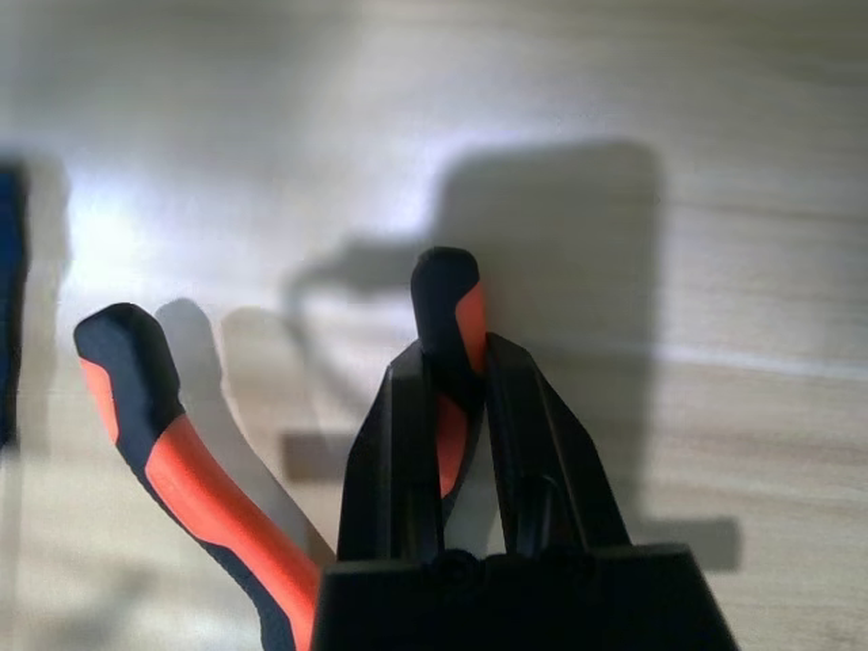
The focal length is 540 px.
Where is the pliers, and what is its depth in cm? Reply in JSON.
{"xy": [571, 583], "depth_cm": 6.3}
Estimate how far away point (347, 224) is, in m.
0.15
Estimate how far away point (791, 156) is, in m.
0.14
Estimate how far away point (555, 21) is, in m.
0.14
